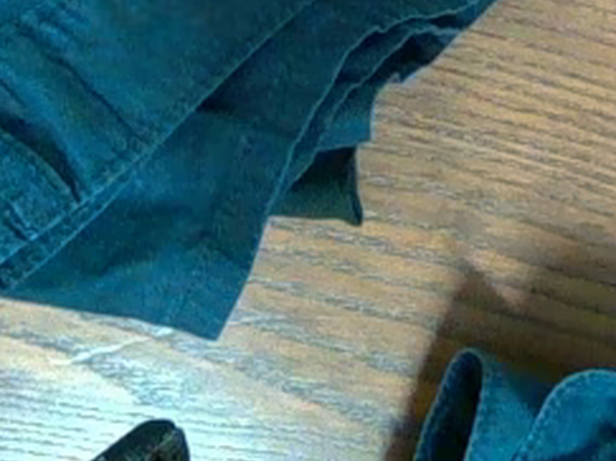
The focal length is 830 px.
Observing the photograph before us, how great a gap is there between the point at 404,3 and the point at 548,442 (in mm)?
127

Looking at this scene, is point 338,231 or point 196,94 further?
point 338,231

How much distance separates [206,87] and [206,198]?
2.6 cm

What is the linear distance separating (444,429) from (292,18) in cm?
14.2

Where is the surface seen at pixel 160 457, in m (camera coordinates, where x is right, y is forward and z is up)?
(-0.015, 0.094, -0.024)

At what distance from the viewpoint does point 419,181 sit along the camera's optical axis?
0.913 feet

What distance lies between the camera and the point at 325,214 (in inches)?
10.07

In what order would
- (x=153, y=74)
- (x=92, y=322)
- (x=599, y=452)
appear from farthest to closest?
(x=92, y=322) > (x=599, y=452) > (x=153, y=74)

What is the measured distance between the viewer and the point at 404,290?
10.97 inches

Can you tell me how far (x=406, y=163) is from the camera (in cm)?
27.8

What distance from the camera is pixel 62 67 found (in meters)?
0.19

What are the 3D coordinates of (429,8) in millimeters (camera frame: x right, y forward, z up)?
(32, 209, 58)

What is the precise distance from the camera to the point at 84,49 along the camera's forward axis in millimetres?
189

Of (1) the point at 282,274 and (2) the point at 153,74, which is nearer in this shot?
(2) the point at 153,74

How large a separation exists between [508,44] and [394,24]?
93 millimetres

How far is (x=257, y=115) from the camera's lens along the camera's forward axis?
0.637 ft

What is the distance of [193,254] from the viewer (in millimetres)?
200

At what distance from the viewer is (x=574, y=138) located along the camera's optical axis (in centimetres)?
28.2

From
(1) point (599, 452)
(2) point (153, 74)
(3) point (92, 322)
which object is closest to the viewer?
(2) point (153, 74)

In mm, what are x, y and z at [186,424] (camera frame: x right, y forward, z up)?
(-37, 275, -61)

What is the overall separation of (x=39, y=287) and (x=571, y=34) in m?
0.19

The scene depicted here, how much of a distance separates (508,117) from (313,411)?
11.9 cm
